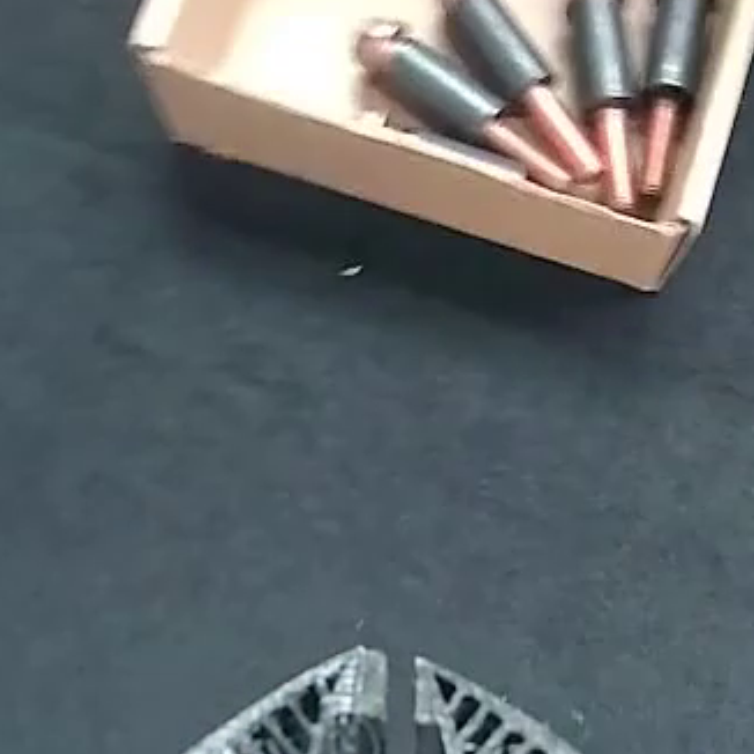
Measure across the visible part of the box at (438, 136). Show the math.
True span ≈ 16.0 cm
Edges: (172, 136), (729, 136)
Apparent span = 729 - 172 = 557 px
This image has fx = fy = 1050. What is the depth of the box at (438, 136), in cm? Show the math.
Depth = focal length * true span / apparent span = 1050 * 16.0 / 557 = 30.2 cm
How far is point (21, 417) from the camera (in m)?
0.312
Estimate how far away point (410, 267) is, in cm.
33.0
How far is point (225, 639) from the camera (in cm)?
29.9
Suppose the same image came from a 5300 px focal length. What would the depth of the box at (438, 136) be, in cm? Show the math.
Depth = focal length * true span / apparent span = 5300 * 16.0 / 557 = 152.2 cm
